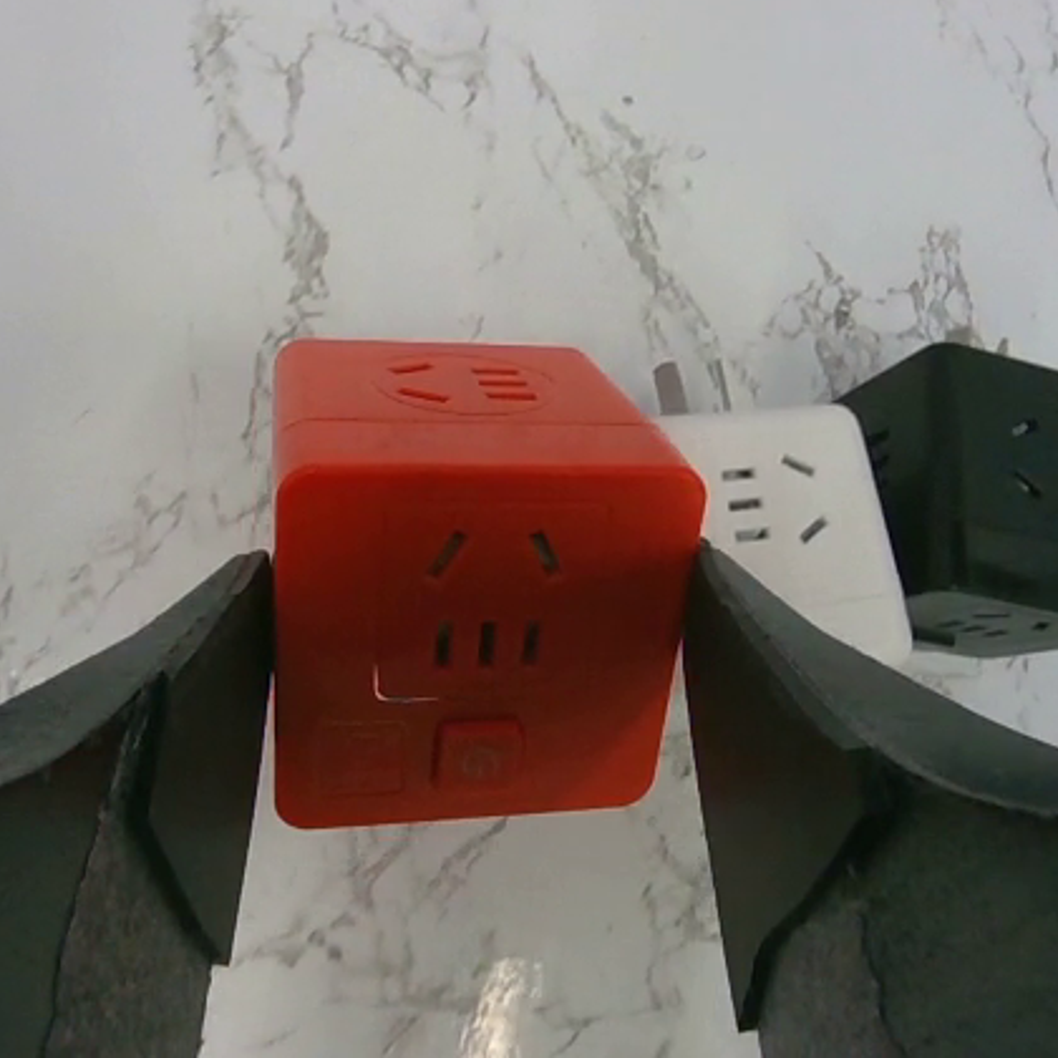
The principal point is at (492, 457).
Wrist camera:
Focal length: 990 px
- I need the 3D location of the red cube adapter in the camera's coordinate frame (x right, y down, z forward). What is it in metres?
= (-0.001, 0.008, 0.128)
